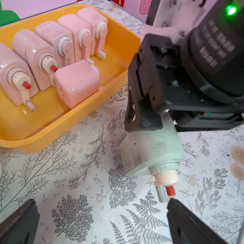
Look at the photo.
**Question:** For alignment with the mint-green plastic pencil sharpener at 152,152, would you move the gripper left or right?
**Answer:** Right for the mint-green plastic pencil sharpener at 152,152.

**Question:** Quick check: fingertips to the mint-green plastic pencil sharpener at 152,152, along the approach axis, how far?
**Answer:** About 4.2 cm, forward only.

